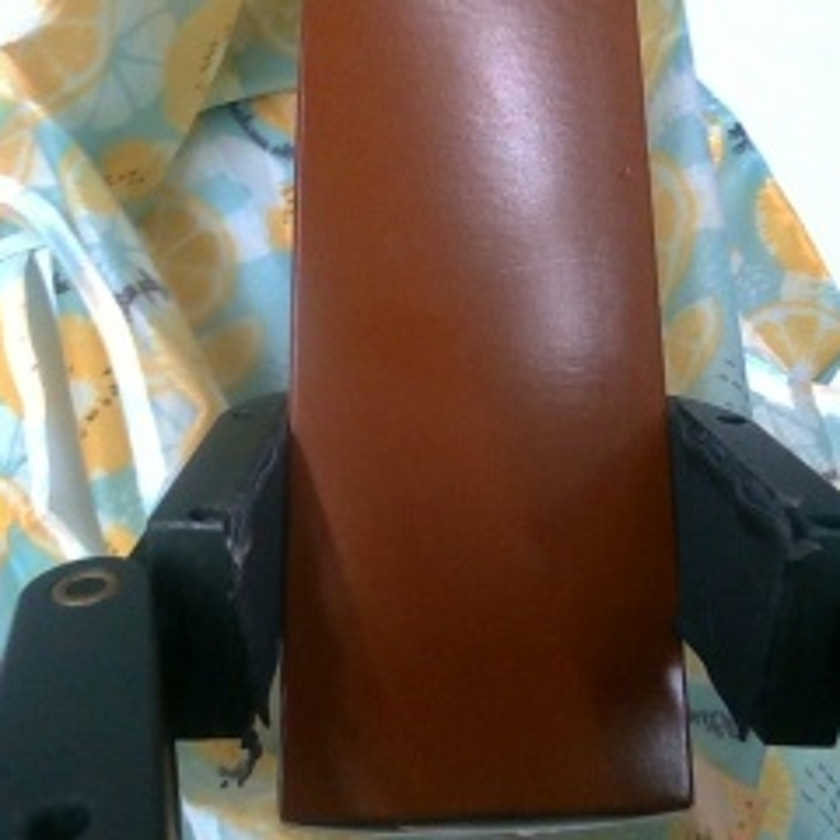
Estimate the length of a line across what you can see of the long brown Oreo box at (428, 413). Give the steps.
True size ≈ 4.4 cm
Edge pixels: (292, 413), (666, 413)
Size in pixels = 666 − 292 = 374 px
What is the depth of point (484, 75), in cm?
9.8
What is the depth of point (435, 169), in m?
0.095
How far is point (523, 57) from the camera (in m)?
0.099
